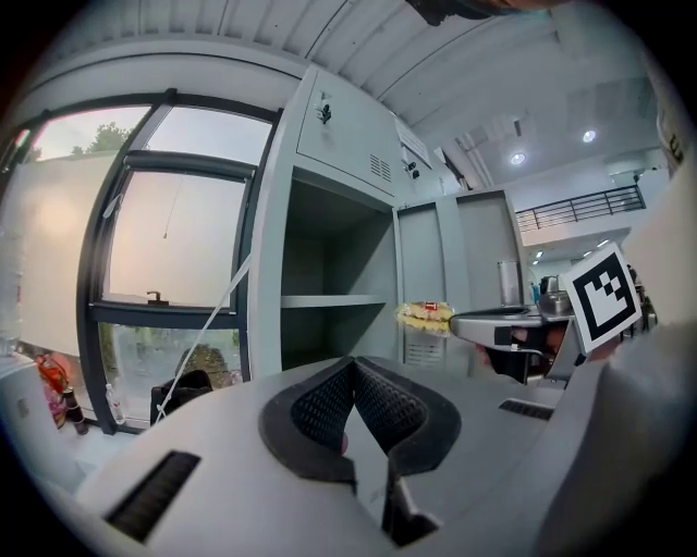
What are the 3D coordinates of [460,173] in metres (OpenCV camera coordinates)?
(3.143, -3.002, 3.718)

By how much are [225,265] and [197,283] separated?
0.539ft

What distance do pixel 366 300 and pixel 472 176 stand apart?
5949 millimetres

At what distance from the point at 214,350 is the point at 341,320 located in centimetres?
78.7

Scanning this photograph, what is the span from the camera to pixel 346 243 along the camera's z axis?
0.56 m

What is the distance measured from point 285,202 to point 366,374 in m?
0.23

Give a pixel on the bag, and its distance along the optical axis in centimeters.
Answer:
[425, 316], 19.8 centimeters

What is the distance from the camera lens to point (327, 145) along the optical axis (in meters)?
0.27

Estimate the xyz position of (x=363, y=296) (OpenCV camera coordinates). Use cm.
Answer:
(2.8, 4.0, 35.4)

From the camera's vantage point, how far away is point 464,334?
15.6 cm

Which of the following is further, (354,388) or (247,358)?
(247,358)

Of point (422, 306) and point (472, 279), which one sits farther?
point (472, 279)

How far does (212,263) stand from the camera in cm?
67.0

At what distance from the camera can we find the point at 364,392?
89 millimetres

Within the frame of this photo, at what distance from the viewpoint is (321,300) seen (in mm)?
295

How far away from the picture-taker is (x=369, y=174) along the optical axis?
33.2 cm

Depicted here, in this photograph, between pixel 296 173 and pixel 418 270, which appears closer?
pixel 296 173

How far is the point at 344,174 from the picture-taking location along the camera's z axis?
0.947 feet
